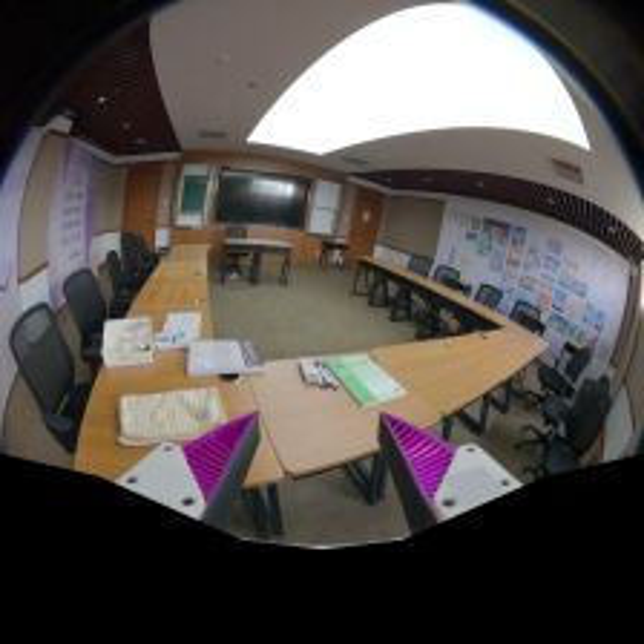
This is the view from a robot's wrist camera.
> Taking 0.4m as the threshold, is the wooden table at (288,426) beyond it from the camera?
yes
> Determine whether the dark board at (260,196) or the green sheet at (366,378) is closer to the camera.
Looks like the green sheet.
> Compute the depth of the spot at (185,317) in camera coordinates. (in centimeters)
Close to 111.5cm.
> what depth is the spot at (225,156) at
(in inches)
That's 173.6in.
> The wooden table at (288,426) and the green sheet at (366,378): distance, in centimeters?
Looks like 39.6cm.
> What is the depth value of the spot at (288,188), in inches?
Looks like 217.0in.
